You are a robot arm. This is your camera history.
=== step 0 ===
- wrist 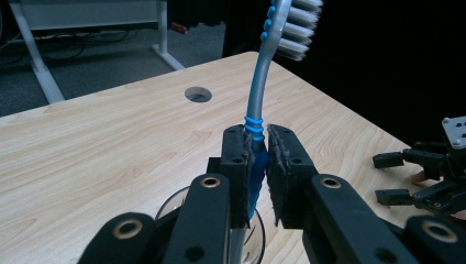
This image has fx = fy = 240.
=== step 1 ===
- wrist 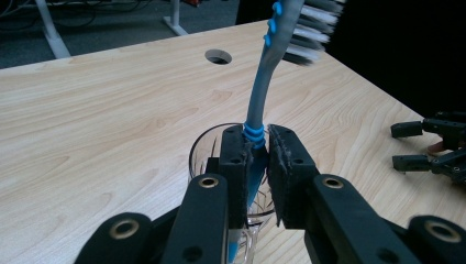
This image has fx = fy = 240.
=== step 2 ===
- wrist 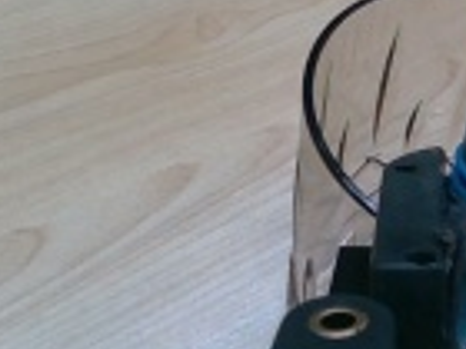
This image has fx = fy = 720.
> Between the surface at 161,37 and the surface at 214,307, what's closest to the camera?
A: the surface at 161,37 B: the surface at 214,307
B
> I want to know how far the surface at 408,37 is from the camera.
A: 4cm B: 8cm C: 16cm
C
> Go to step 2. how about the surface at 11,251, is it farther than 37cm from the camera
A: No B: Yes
A
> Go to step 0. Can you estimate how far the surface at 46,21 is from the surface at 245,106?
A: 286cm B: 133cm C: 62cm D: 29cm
B
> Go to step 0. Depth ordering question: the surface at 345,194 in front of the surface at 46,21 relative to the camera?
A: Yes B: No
A
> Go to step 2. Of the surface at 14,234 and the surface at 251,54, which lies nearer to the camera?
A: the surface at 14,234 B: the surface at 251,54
A
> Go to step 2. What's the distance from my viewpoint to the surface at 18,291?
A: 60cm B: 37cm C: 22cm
C
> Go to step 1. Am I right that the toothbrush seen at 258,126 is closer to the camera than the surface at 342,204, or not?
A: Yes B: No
B
